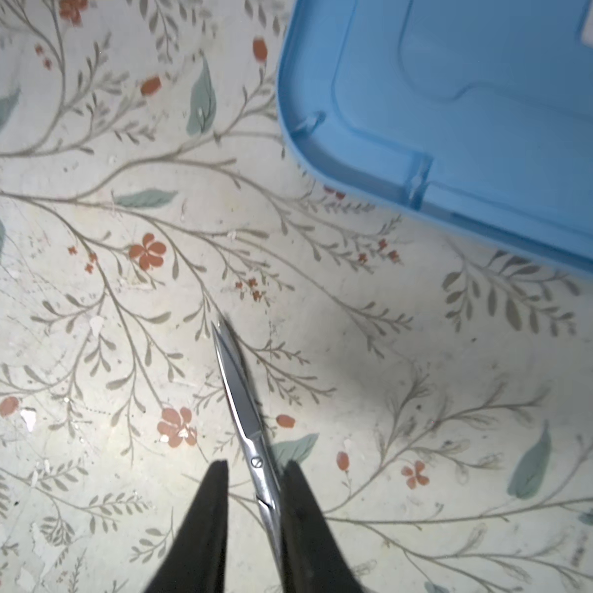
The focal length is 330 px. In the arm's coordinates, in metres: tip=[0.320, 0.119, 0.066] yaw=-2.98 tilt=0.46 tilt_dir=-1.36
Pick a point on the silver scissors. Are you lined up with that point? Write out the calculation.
Silver scissors: pixel (241, 405)
Spot straight below the gripper: (254, 408)
Error right in the image ≈ -0.006 m
Error up in the image ≈ 0.001 m
Image right, in the arm's axes = (cos(yaw), sin(yaw)) = (cos(-2.98), sin(-2.98)) = (-0.987, -0.161)
Image up, in the arm's axes = (-sin(yaw), cos(yaw)) = (0.161, -0.987)
Move = error right * image right + error up * image up = -0.006 * (-0.987, -0.161) + 0.001 * (0.161, -0.987) = (0.006, 0.000) m
Goal = tip + move = (0.320, 0.119) + (0.006, 0.000) = (0.326, 0.119) m
Distance to move = sqrt(0.006^2 + 0.000^2) = 0.006 m
Lined up (within 0.02 m)? 0.006 < 0.02, so yes
